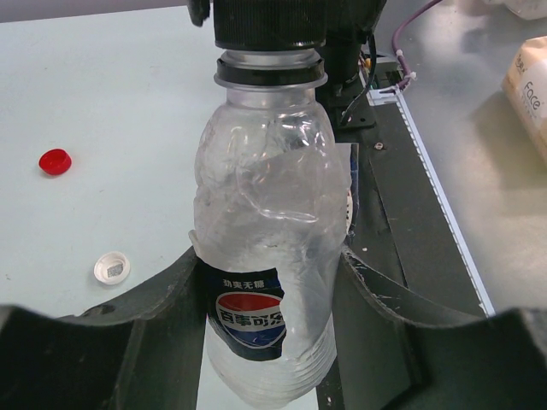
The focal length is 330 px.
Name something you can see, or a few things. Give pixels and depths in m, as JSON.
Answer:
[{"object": "white cap", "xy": [112, 267], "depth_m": 0.322}, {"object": "red cap", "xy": [55, 161], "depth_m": 0.385}, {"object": "bottle", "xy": [266, 196], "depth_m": 0.094}]

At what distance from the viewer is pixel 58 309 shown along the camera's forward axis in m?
0.30

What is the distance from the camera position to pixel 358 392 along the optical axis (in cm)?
9.5

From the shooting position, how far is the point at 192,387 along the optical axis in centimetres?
10.9

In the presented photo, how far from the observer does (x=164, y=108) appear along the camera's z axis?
44.0 cm

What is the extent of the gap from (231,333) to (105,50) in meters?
0.55

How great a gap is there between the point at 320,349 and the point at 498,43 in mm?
550

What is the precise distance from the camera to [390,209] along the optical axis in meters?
0.34

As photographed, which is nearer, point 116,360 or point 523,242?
point 116,360

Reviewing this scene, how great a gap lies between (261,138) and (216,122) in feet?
0.05

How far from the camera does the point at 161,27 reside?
0.55 meters

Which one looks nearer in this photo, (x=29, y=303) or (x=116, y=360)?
(x=116, y=360)

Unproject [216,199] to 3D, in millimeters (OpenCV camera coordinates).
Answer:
(-18, -2, 99)

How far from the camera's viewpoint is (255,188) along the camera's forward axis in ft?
0.31

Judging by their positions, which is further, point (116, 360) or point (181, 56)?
point (181, 56)

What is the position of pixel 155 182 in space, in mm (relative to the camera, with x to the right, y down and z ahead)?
(-136, -28, 376)

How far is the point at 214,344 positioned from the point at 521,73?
0.44 m

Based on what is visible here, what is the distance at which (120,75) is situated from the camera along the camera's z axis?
0.48 metres
